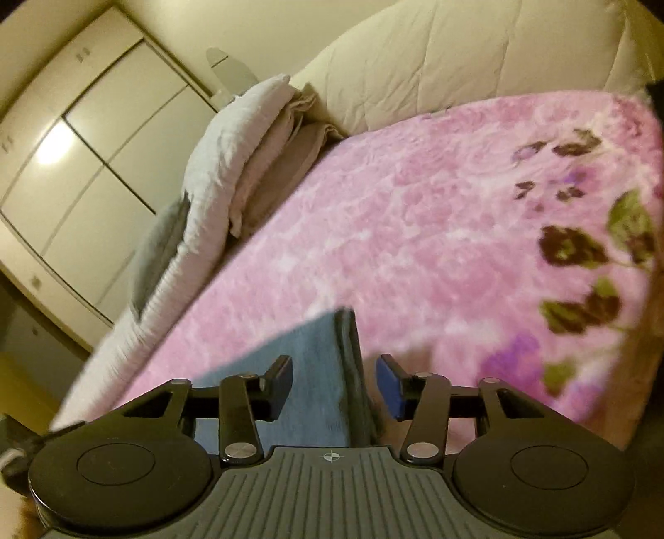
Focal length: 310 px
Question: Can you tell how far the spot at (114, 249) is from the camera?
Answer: 176.6 cm

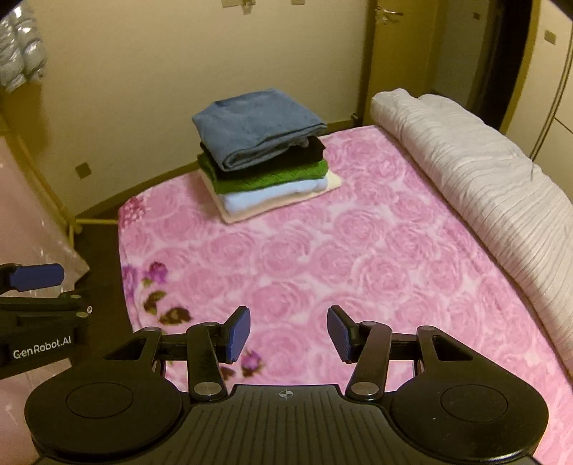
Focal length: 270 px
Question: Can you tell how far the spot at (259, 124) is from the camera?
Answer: 51.7 cm

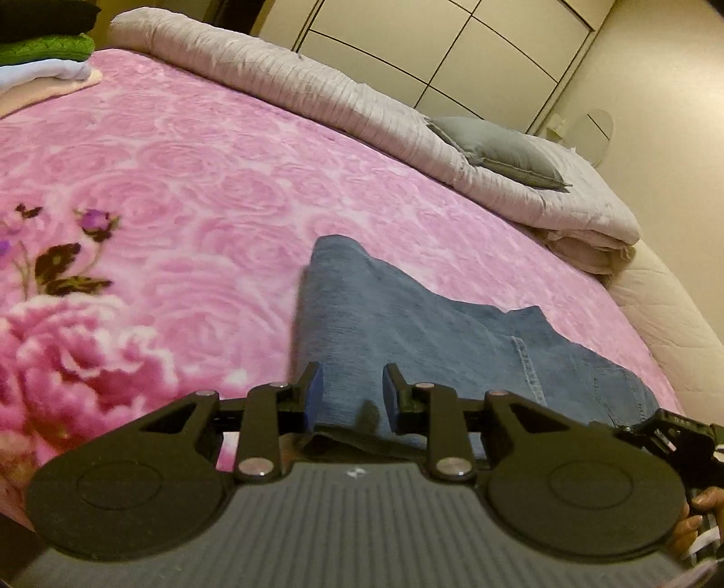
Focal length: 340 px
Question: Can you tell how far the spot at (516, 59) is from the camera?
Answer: 170.1 cm

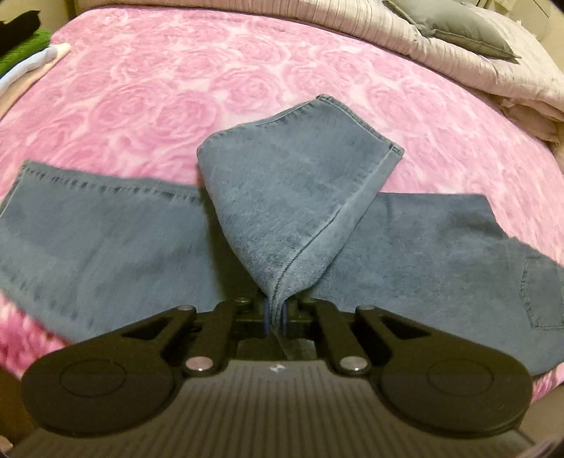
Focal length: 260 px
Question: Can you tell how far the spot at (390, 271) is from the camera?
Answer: 23.3 cm

